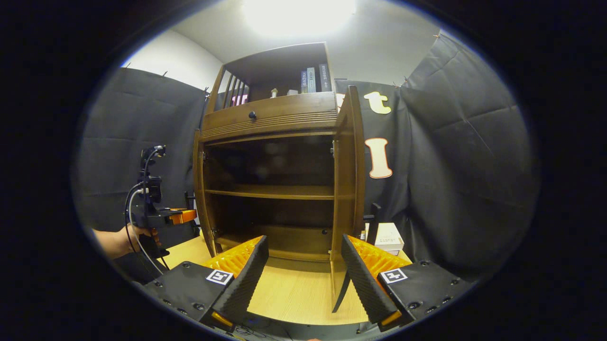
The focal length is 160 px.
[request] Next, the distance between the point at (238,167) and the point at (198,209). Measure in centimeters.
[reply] 39.0cm
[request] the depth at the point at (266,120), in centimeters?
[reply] 47.3cm
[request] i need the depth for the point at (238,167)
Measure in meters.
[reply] 0.836m
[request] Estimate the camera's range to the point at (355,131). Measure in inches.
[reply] 6.2in
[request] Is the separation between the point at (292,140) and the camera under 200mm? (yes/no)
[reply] No
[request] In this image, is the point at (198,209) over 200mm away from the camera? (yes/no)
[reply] Yes
